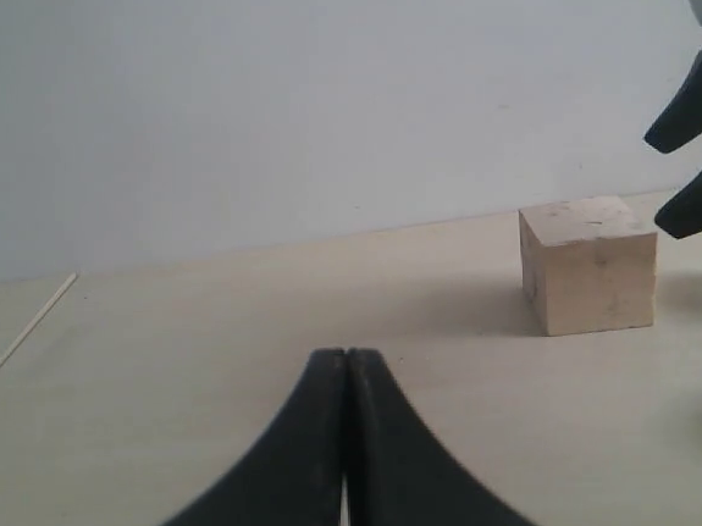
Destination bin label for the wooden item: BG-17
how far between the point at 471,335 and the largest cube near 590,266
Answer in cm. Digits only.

10.5

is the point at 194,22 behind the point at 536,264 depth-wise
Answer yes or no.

yes

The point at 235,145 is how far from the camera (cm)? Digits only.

65.5

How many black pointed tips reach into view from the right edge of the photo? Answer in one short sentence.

Two black tips reach in from the right edge.

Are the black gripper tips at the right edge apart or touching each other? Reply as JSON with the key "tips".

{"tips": "apart"}

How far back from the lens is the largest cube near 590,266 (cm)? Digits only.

43.1

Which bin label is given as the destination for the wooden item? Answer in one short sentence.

The wooden item should go to bin BG-17.

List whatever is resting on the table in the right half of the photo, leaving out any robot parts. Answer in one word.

Block

